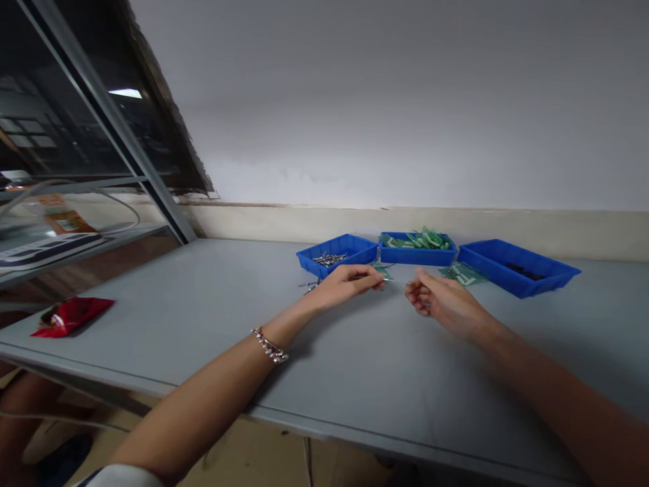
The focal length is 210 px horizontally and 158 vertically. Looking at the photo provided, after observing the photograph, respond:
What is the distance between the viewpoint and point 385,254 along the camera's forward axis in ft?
1.362

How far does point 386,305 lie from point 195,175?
594 millimetres

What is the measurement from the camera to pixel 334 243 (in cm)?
46.3

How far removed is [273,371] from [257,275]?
1.248 ft

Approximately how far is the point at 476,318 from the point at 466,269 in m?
0.205

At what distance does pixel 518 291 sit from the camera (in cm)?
29.7

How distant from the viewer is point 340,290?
0.796 feet

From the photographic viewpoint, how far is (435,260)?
398 mm

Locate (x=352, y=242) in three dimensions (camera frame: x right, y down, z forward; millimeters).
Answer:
(66, -4, 471)

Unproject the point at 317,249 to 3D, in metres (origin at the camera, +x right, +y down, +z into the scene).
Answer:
(-0.013, 0.017, 0.444)

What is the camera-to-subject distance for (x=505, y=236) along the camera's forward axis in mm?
390

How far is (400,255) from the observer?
0.407 metres

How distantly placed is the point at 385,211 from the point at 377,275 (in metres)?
0.254

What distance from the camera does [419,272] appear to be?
26.3 centimetres

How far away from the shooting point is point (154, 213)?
732 millimetres

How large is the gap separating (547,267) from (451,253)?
15.2 cm

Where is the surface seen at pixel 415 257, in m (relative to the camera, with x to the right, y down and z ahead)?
(0.183, 0.037, 0.404)

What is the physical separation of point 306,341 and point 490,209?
0.450m
